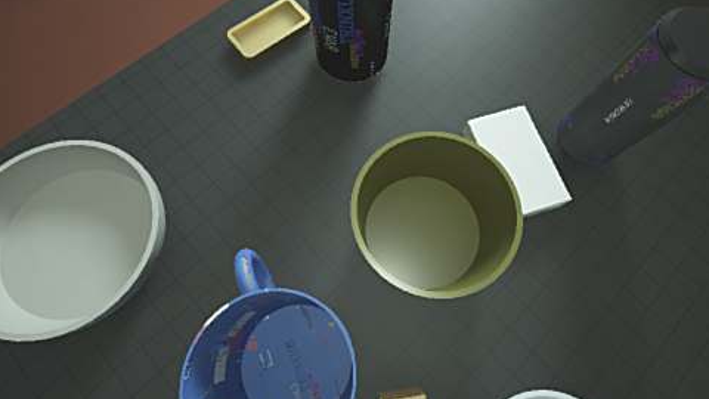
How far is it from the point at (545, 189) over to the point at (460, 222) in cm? 7.2
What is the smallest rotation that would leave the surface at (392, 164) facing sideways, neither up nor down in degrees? 6
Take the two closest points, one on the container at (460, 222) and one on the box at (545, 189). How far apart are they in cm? 1.4
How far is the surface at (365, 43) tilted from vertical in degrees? 0
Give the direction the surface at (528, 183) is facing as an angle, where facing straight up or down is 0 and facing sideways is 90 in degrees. 0
